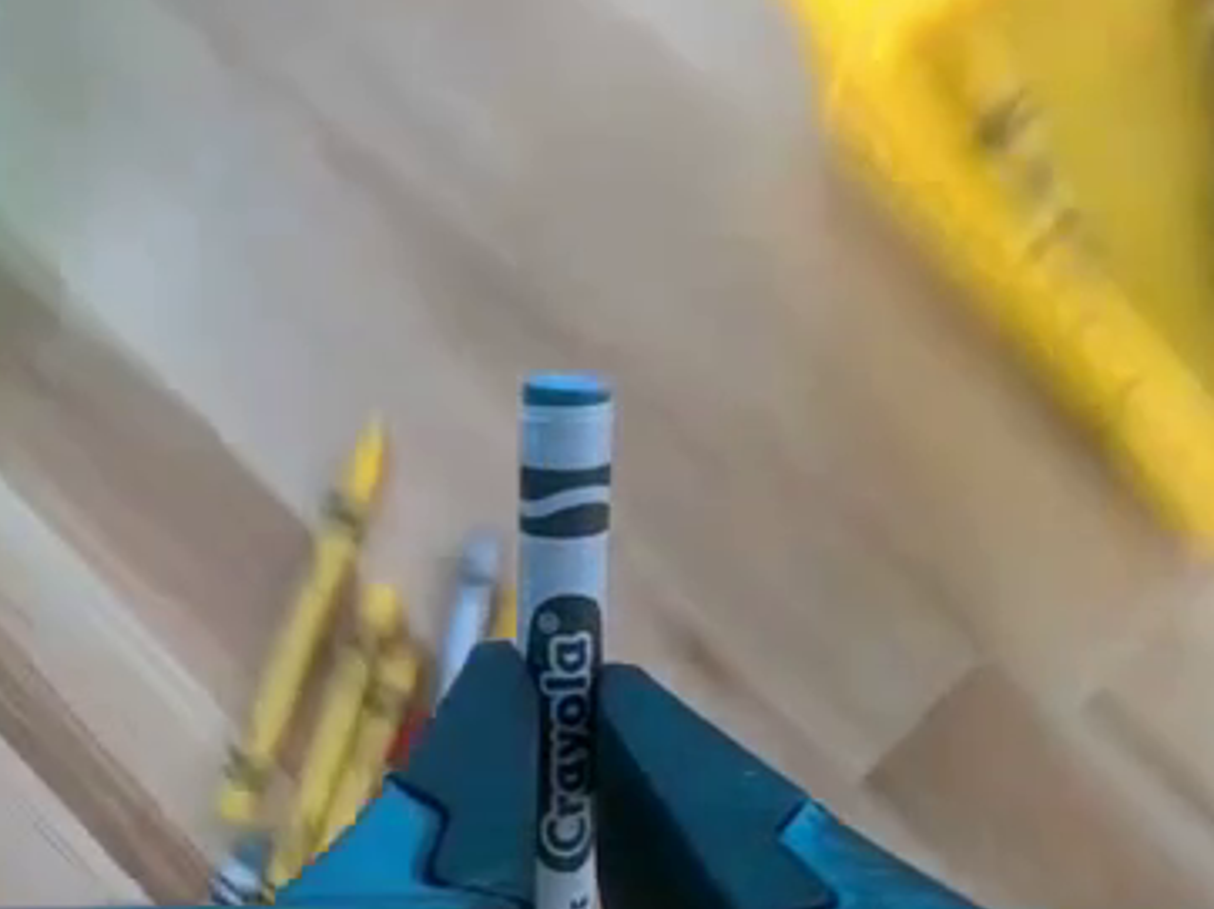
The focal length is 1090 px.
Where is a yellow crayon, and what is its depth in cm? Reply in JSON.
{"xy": [347, 514], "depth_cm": 24.5}
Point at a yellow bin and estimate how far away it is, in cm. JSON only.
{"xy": [1182, 112], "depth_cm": 22.5}
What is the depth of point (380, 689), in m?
0.240
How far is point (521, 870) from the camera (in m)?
0.065
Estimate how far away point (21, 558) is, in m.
0.258
